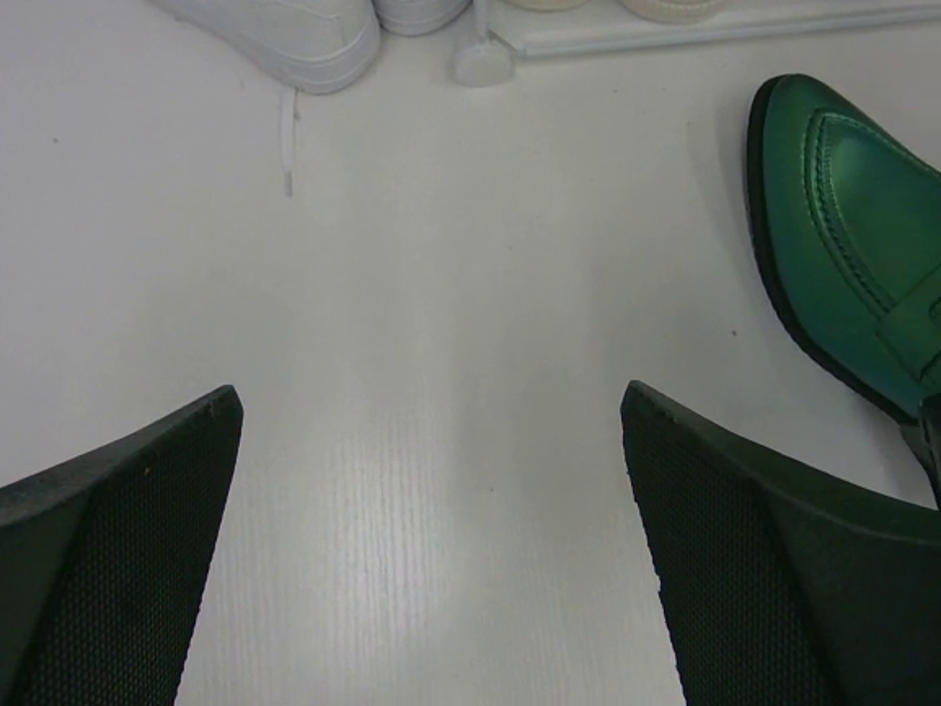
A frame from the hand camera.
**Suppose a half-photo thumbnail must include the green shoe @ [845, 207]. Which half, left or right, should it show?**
Right.

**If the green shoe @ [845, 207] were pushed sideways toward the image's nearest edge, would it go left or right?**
Right.

